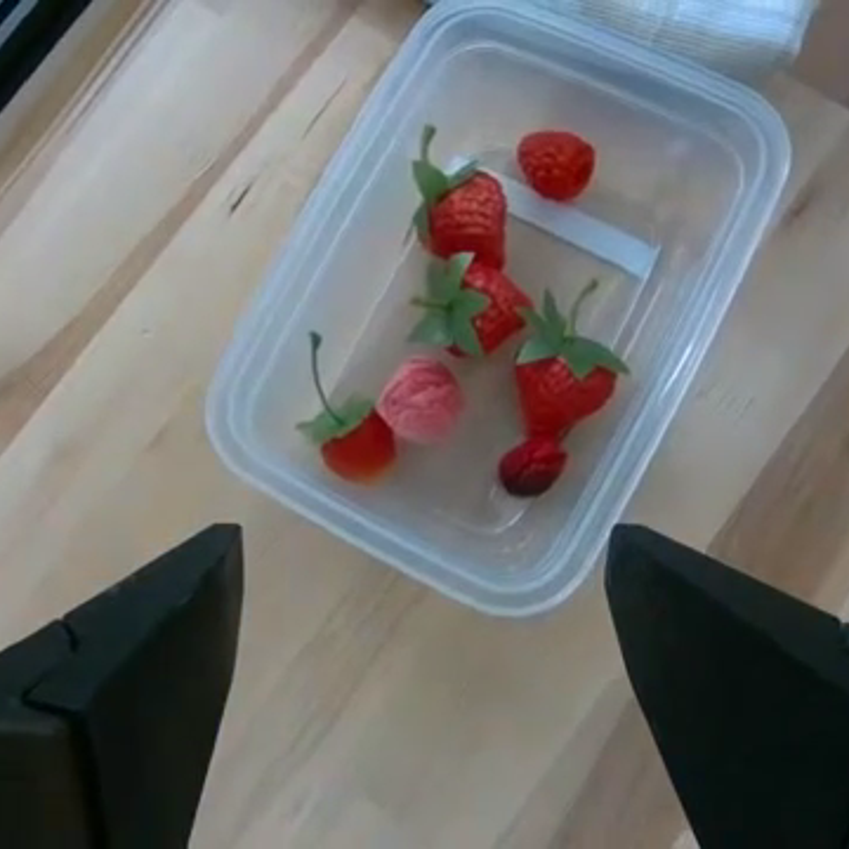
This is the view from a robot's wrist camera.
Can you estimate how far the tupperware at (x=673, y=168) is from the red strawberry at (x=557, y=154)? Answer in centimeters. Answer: Around 4.8 centimeters.
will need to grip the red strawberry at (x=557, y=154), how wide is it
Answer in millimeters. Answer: 27 millimeters wide.
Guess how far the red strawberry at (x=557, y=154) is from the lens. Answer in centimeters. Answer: It's about 26.3 centimeters away.
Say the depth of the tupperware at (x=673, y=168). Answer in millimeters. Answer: It's 278 millimeters away.
